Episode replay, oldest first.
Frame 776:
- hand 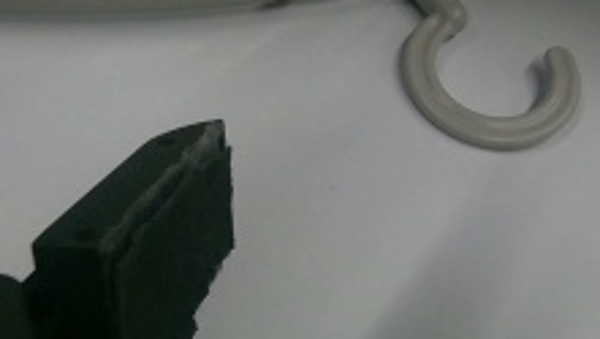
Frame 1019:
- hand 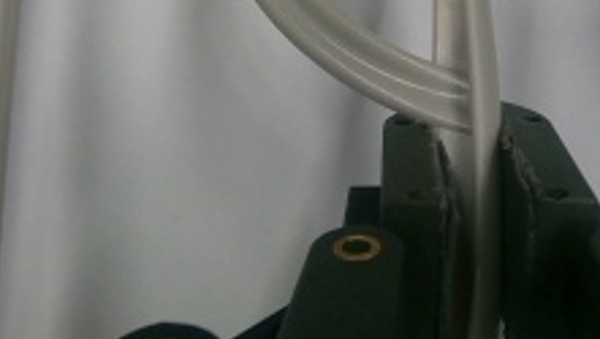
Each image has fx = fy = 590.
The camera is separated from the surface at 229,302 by 5.2 in.
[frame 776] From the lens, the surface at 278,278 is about 6.7 in away.
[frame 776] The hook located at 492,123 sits 7.9 in from the camera.
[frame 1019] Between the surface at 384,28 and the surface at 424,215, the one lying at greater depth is the surface at 384,28.
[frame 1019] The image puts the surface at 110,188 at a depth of 5.7 in.
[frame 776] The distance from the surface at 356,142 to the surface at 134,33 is 3.5 in.
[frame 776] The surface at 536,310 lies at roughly 6.5 in from the camera.
